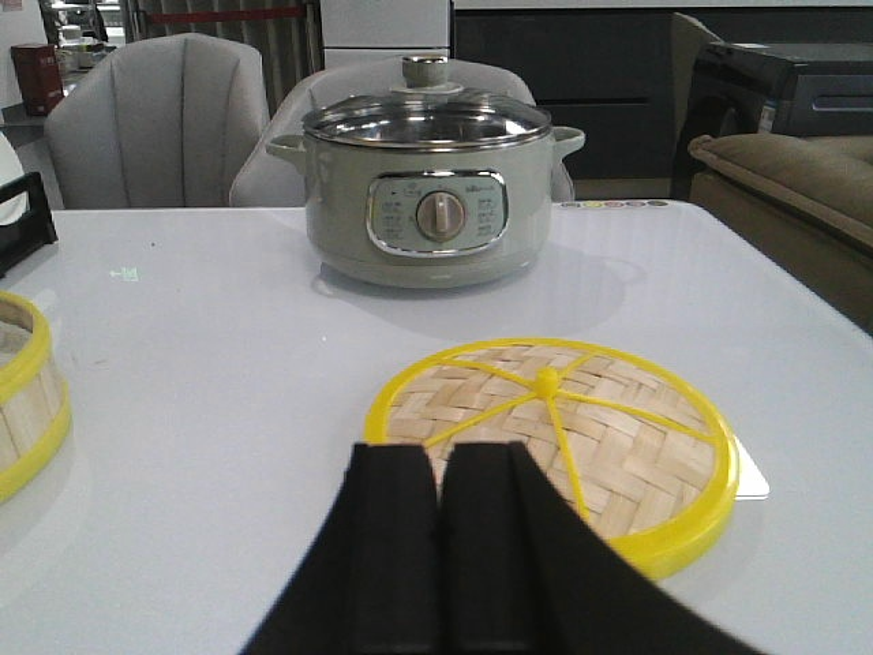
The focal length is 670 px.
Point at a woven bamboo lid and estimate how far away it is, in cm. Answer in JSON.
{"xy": [629, 442], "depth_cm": 37.1}
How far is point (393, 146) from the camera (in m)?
0.549
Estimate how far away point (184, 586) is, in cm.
32.5
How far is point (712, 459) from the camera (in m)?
0.374
